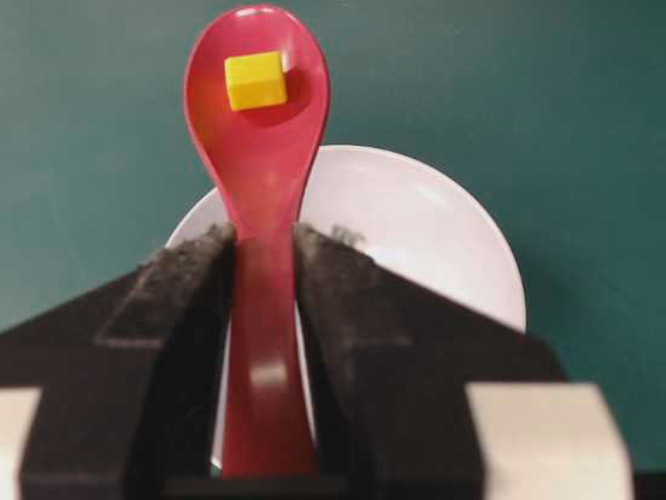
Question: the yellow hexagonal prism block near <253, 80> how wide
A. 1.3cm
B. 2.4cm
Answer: A

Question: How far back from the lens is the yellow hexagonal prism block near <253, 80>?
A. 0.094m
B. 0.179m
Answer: B

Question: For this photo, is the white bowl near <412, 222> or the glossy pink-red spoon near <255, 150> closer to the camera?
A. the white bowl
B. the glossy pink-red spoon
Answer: B

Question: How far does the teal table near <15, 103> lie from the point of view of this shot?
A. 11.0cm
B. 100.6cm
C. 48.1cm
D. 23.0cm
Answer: C

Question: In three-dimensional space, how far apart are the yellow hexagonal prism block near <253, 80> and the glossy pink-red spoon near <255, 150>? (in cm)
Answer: 1.6cm.

